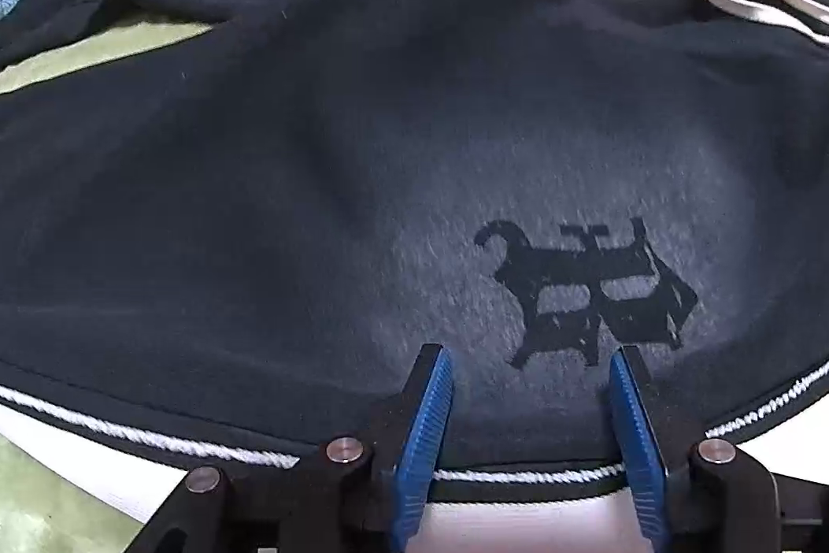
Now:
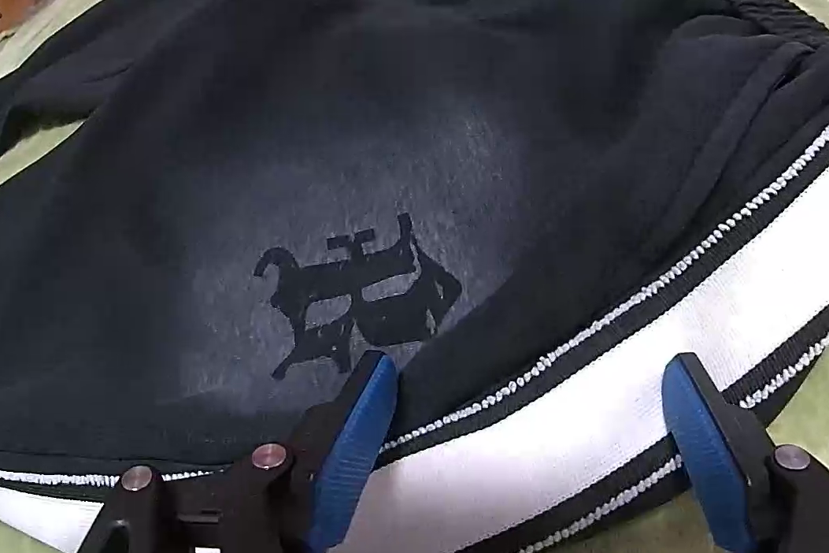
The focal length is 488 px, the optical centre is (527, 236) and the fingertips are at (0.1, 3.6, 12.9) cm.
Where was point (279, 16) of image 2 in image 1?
out of view
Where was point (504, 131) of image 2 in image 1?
[724, 164]
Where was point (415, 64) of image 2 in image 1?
[630, 75]
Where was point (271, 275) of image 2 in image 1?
[495, 248]
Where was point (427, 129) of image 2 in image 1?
[651, 141]
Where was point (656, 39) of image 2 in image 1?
out of view
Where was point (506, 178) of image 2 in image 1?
[733, 207]
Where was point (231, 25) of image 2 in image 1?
out of view
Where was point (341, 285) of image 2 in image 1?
[578, 275]
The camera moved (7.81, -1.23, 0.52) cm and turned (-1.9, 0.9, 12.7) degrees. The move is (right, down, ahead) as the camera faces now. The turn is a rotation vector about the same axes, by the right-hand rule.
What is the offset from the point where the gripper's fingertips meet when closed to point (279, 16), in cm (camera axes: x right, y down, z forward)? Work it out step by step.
In image 1: out of view, so can't triangulate
Depth ≈ 20.6 cm
Right of the camera ≈ -12.7 cm
Down from the camera ≈ -11.2 cm
Offset = (right, down, depth) − fingertips = (-12.7, -11.2, 20.6) − (0.1, 3.6, 12.9) = (-12.8, -14.8, 7.7) cm
Between the fingers? no
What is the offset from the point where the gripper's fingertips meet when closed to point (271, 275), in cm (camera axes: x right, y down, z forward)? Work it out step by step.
In image 1: (495, 248)
Lens distortion: too large to triangulate
Depth ≈ 15.4 cm
Right of the camera ≈ -9.0 cm
Down from the camera ≈ 1.4 cm
Offset = (right, down, depth) − fingertips = (-9.0, 1.4, 15.4) − (0.1, 3.6, 12.9) = (-9.1, -2.2, 2.5) cm
Between the fingers? no
